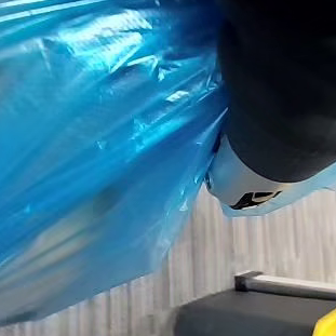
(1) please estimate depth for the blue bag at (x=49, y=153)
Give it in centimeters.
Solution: about 6.9 centimeters
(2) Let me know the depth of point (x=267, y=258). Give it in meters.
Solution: about 1.082 meters
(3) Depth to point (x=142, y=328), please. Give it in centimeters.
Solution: about 85.6 centimeters
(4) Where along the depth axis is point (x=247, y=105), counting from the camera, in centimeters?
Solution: about 7.2 centimeters
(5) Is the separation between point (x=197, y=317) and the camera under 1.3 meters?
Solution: yes
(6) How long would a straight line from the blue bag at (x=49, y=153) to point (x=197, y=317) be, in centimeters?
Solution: about 93.3 centimeters
